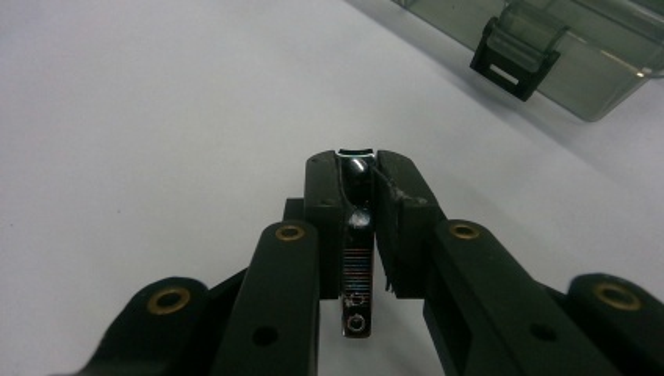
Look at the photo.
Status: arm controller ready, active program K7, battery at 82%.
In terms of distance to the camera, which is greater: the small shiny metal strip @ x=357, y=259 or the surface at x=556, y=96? surface at x=556, y=96
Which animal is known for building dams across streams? The beaver is known for building dams across streams.
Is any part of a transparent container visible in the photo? Yes, it is.
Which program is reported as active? Program K7
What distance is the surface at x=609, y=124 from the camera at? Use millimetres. 130
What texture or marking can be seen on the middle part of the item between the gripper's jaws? It has a series of fine parallel ridges running across it.
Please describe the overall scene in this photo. A black gripper holds a shiny metal nail clipper between its two jaws above a plain white surface. Part of a translucent, greenish-grey container with a dark latch is visible in the upper right corner.
